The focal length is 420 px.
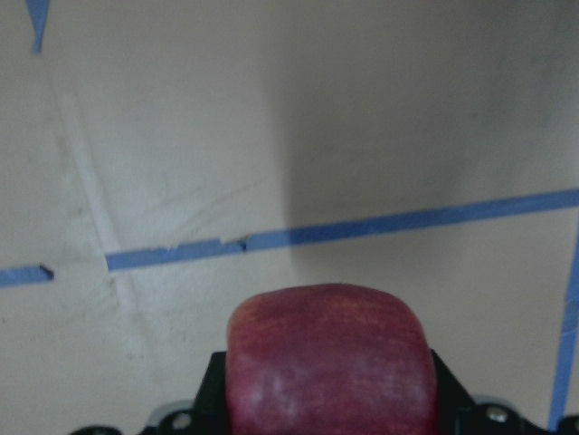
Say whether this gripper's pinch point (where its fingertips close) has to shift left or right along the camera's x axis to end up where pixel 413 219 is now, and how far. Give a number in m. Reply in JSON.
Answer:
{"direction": "right", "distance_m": 0.050}

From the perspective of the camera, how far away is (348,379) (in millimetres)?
116

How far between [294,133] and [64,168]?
0.108m

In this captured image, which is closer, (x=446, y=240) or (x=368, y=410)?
(x=368, y=410)

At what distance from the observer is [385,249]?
0.712 ft

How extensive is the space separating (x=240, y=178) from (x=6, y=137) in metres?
0.106

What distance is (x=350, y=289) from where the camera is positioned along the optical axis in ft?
0.466

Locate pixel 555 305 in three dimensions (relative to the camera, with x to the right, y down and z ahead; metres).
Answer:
(0.148, 0.049, 0.235)

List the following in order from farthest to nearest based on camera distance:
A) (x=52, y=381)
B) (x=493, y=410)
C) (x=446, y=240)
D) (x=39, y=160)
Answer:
(x=52, y=381), (x=446, y=240), (x=39, y=160), (x=493, y=410)

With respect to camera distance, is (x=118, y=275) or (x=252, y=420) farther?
(x=118, y=275)

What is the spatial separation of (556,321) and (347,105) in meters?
0.174

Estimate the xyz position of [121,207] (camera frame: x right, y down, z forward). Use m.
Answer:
(-0.082, -0.005, 0.203)

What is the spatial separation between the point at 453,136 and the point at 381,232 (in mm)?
57

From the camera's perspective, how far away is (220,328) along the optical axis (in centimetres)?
23.2

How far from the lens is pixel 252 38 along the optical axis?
177 mm

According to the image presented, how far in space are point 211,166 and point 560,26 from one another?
16.5 centimetres

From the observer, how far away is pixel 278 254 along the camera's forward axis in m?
0.216

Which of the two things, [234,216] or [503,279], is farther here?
[503,279]

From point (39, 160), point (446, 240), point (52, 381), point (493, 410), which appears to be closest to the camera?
point (493, 410)

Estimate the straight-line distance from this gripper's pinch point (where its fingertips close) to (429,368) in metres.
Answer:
0.047

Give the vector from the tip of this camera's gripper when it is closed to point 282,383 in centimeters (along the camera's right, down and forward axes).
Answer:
(-1.4, -1.2, -4.4)

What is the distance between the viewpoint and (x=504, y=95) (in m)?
0.190

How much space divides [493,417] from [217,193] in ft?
0.471

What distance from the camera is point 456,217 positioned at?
21.2 centimetres

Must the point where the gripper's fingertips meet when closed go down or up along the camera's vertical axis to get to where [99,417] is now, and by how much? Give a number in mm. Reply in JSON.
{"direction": "down", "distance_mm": 63}

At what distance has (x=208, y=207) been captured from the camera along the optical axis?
205 mm

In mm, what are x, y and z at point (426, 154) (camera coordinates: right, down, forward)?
(64, -30, 199)
